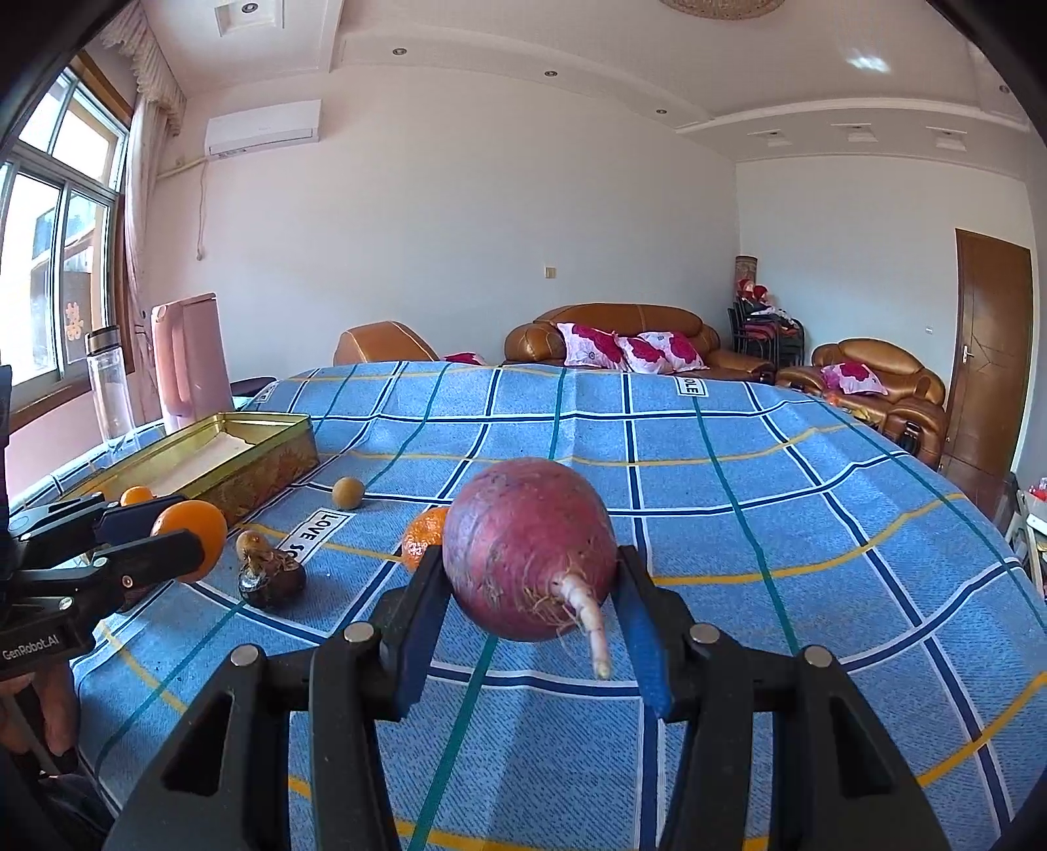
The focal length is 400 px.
How wide must the gripper open to fit around the round purple-red radish in centimeters? Tell me briefly. -> Width-wise, the round purple-red radish comes in at 4.4 cm.
How distant is the round purple-red radish at pixel 529,536 from the pink kettle at pixel 187,388 in centimeters? Answer in a sentence. -> distance from the pink kettle at pixel 187,388 to the round purple-red radish at pixel 529,536 is roughly 61.8 cm
Please compute the straight-line distance between the blue checked cloth at pixel 794,530 and the small tan round fruit at pixel 347,495. Report lengths in centimeters. Answer in a sentence. -> Measured point to point, the blue checked cloth at pixel 794,530 and the small tan round fruit at pixel 347,495 are 33.5 cm apart.
